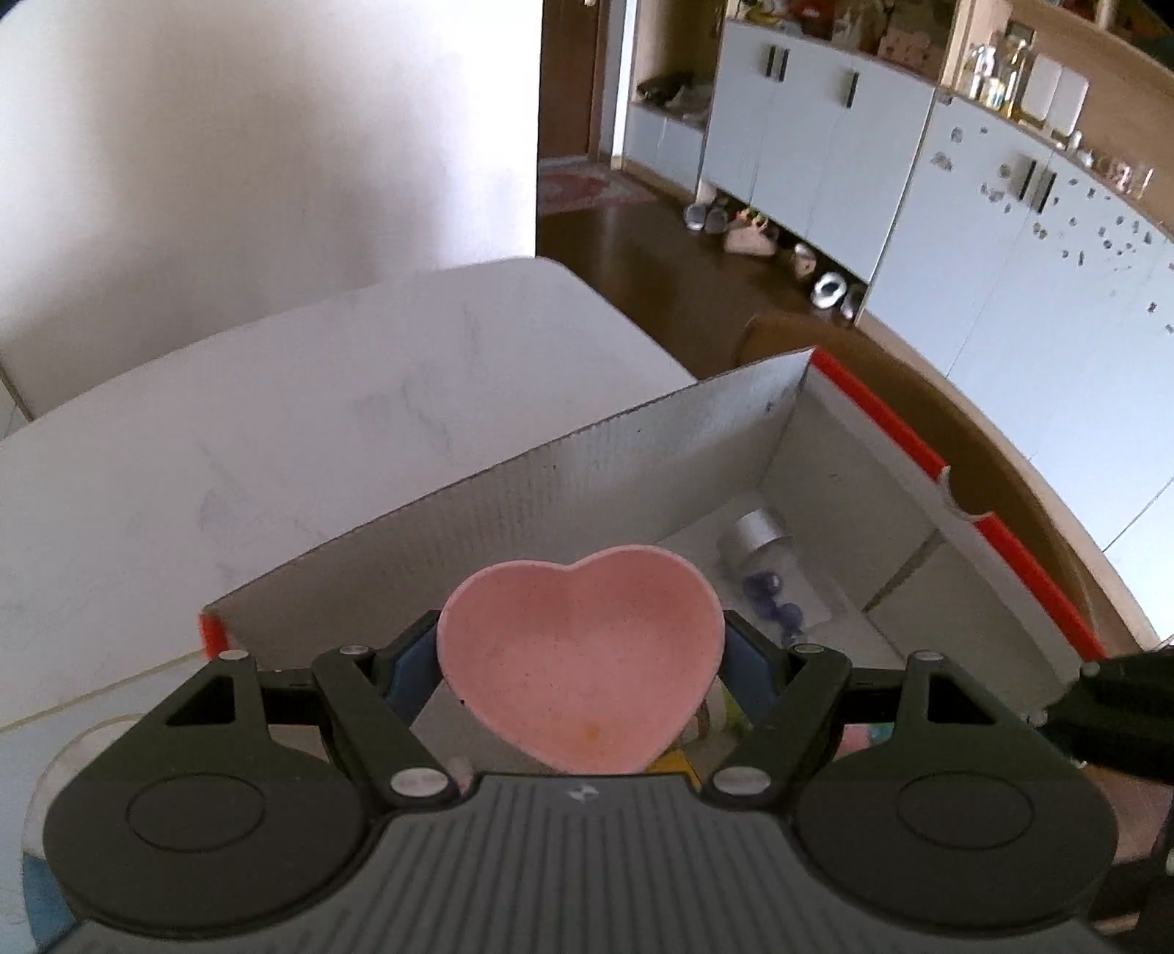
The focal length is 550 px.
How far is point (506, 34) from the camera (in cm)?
77.9
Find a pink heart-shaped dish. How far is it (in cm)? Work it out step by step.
Location: (584, 665)
Endpoints: (448, 684), (724, 646)
Apparent span = sqrt((724 - 448)^2 + (684 - 646)^2) = 279 px
Actual span: about 6.7 cm
Distance from the camera = focal length * actual span / apparent span = 550 * 6.7 / 279 = 13.2 cm
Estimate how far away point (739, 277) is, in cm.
195.9
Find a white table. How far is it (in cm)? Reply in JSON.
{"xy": [294, 411], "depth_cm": 34.2}
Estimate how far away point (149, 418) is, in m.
0.33
